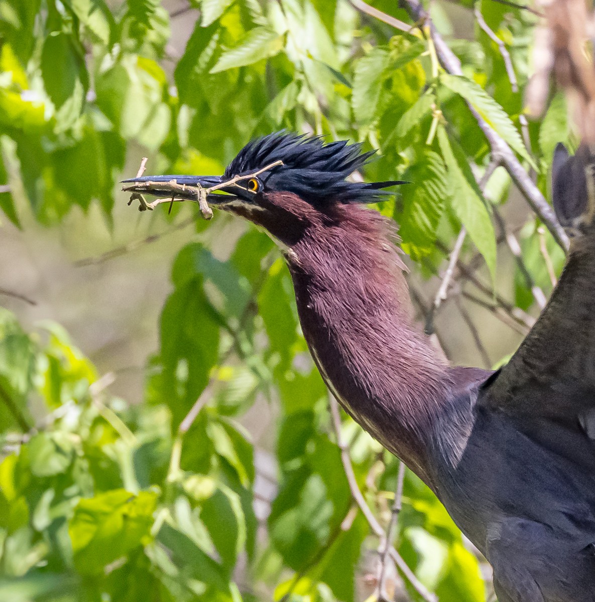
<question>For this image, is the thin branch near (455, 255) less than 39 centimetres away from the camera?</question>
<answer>no</answer>
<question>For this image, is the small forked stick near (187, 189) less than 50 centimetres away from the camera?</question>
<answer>no</answer>
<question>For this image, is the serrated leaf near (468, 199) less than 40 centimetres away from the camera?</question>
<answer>no</answer>
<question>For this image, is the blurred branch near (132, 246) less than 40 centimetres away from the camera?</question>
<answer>no</answer>
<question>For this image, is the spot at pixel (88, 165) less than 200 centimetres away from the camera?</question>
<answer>yes</answer>
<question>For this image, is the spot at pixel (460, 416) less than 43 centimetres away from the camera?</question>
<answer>no</answer>
